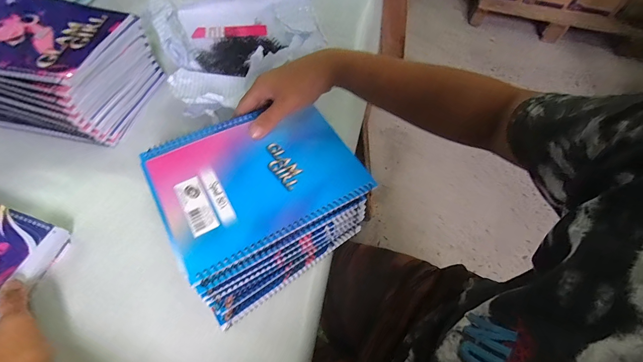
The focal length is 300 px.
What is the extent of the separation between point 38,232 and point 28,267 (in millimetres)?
42

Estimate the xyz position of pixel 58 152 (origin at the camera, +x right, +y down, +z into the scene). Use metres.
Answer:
(-0.378, -0.041, 0.435)

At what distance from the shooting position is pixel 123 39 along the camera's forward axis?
1.374 feet

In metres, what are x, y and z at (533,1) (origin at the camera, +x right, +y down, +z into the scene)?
(1.333, -1.127, 1.907)

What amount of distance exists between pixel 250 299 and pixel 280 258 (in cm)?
5.8

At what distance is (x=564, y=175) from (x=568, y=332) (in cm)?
12.6

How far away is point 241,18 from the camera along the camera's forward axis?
1.871 ft

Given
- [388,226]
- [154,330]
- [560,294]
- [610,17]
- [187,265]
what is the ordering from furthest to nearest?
[610,17] → [388,226] → [154,330] → [187,265] → [560,294]

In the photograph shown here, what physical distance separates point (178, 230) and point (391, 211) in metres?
1.109

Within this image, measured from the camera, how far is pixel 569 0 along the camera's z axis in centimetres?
182.3

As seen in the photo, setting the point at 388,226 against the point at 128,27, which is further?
the point at 388,226

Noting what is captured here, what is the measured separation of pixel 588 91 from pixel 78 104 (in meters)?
2.423

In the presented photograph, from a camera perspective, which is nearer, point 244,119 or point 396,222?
point 244,119

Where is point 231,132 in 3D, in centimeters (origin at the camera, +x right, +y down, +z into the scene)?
(-10.0, -5.4, 33.9)

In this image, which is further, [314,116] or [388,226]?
[388,226]

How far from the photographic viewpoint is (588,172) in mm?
211

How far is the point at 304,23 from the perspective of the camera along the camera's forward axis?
50.4 centimetres

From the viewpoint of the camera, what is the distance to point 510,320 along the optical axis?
22.7 centimetres

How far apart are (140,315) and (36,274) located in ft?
0.412

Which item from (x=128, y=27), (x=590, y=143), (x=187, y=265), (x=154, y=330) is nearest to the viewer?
(x=590, y=143)

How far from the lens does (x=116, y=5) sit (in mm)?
723

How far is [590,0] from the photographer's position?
1.798m

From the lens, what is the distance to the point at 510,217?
1322mm
